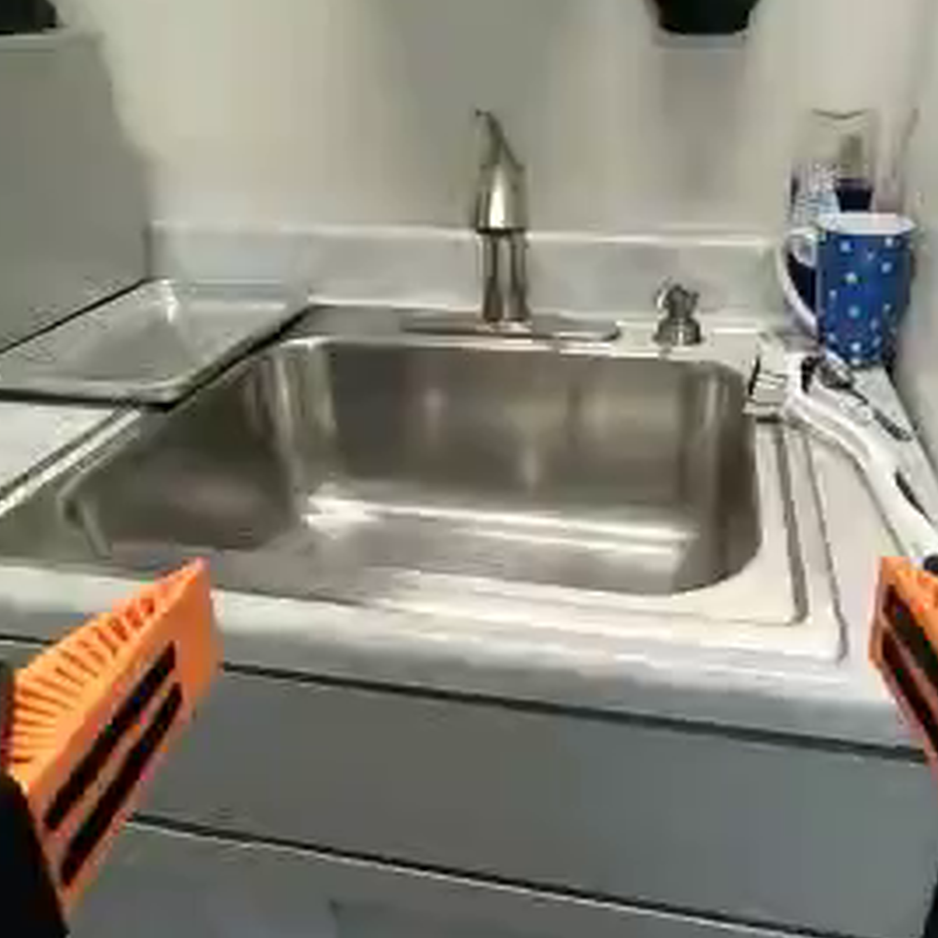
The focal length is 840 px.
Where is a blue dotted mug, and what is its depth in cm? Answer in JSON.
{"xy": [855, 295], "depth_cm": 79.5}
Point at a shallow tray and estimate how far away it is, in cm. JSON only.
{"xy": [138, 344], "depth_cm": 95.0}
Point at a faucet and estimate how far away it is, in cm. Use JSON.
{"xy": [498, 232], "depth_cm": 92.1}
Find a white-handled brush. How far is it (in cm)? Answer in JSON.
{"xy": [873, 453], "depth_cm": 63.0}
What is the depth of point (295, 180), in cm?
105.2
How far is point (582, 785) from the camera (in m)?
0.51
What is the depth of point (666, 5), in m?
0.81
